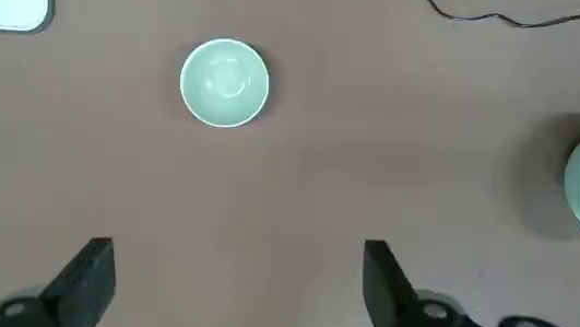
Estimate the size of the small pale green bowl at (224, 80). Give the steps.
Real size ≈ 12.4 cm
Opposite edges: (225, 38), (225, 127)
Size in the image = 127 - 38 = 89 px
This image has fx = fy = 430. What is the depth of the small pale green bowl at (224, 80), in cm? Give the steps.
Distance from the camera = focal length * real size / size in the image = 430 * 12.4 / 89 = 59.9 cm
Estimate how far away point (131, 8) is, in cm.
61.9
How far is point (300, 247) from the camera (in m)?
0.67
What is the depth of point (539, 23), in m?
0.61
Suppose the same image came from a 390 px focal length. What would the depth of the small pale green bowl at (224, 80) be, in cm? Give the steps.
Distance from the camera = focal length * real size / size in the image = 390 * 12.4 / 89 = 54.3 cm
